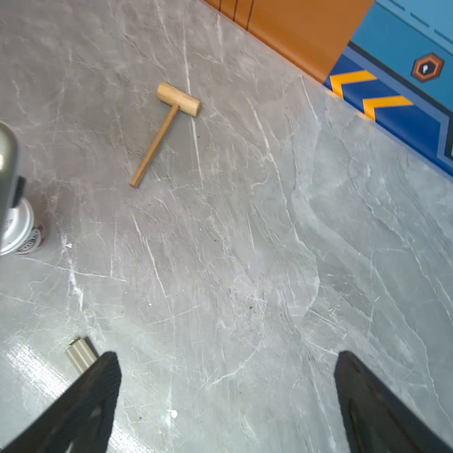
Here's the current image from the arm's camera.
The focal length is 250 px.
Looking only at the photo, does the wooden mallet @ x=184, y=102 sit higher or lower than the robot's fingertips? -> Higher.
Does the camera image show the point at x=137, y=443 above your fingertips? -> No.
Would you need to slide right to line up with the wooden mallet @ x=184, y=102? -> No.
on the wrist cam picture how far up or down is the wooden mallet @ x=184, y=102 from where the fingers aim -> Up 5.9 cm.
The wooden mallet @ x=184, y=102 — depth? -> 42.9 cm.
